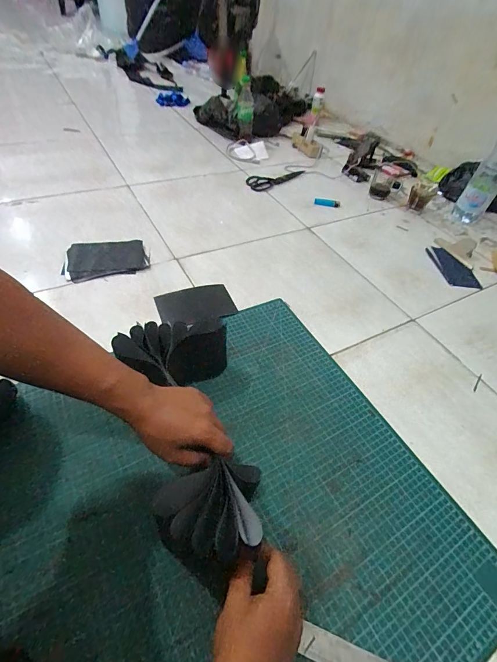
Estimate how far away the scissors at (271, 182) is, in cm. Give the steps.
Edge pixels: (245, 179), (304, 173)
Actual size across the view ≈ 19.7 cm
Size in the image = sqrt((304 - 245)^2 + (179 - 173)^2) = 59 px
Focal length ≈ 330 px
Depth = focal length * actual size / size in the image = 330 * 19.7 / 59 = 110.2 cm
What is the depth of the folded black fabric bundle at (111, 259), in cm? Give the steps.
Edge pixels: (61, 272), (149, 256)
Actual size across the view ≈ 20.6 cm
Size in the image = sqrt((149 - 61)^2 + (272 - 256)^2) = 89 px
Depth = focal length * actual size / size in the image = 330 * 20.6 / 89 = 76.4 cm
